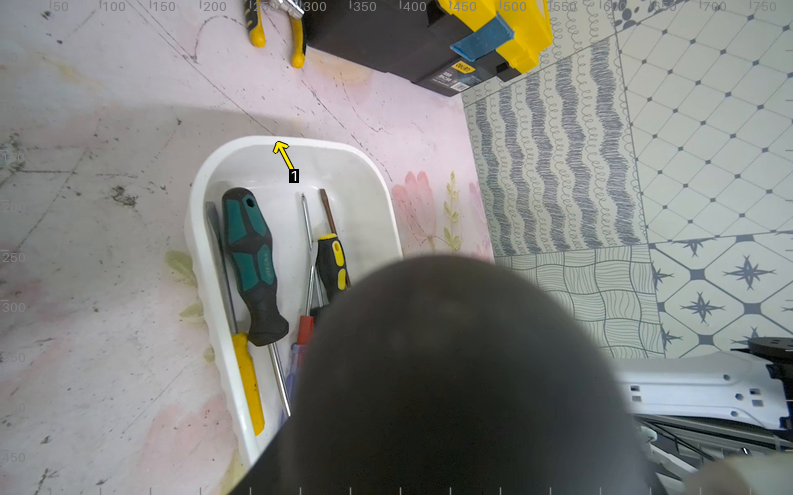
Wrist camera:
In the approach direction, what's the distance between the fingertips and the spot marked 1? about 13.4 centimeters
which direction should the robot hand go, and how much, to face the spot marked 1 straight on 7.6 centimeters to the left / 5.8 centimeters up
